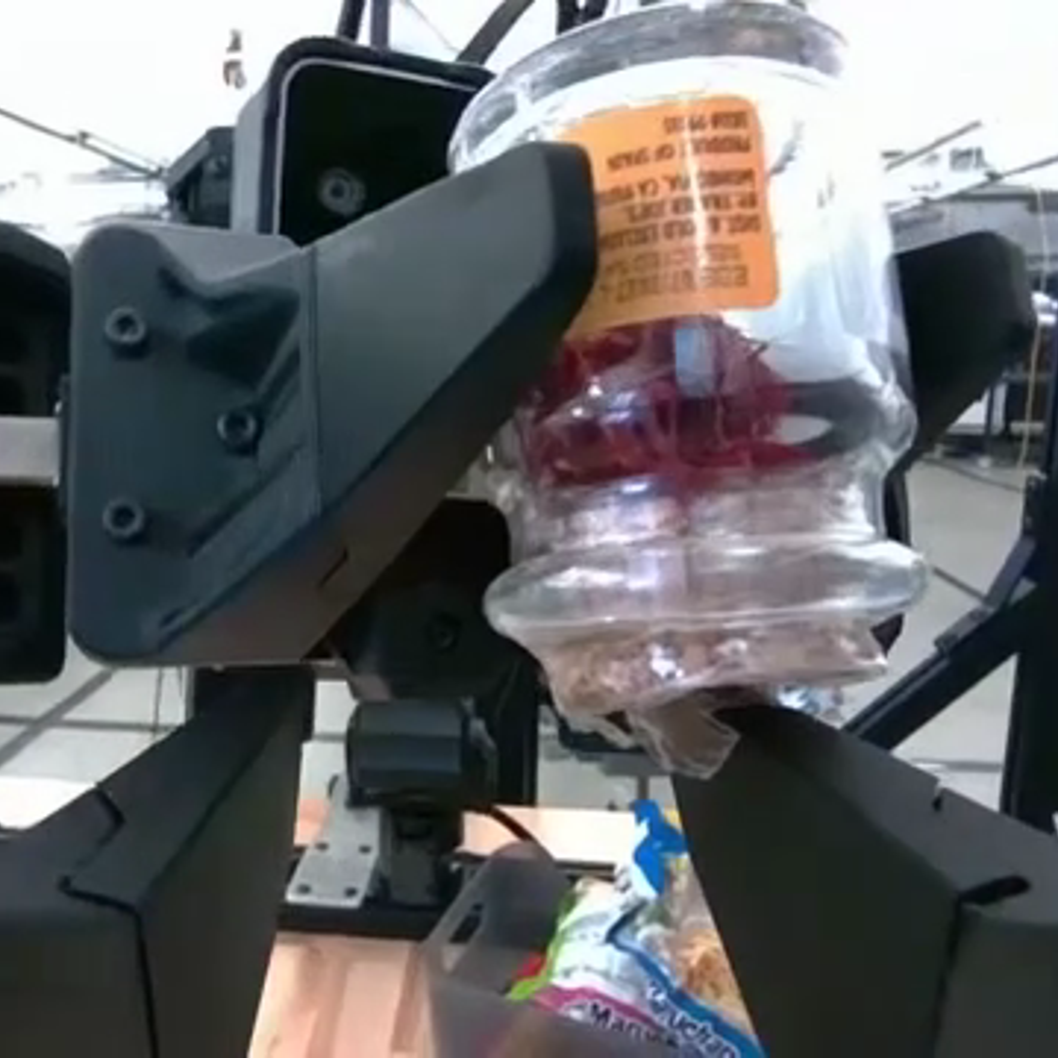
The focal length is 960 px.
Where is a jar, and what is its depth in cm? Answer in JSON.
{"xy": [697, 451], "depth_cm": 7.7}
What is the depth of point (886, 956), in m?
0.067
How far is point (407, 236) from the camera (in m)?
0.082
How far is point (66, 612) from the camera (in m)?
0.117
